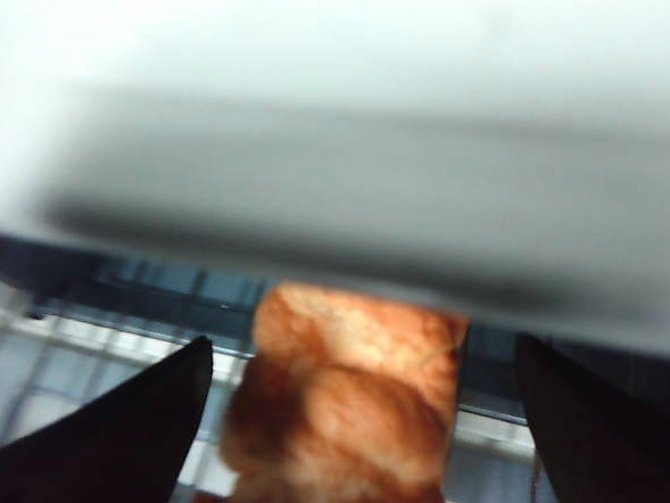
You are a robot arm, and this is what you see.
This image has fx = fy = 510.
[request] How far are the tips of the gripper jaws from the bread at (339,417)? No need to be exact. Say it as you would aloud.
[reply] Two centimetres
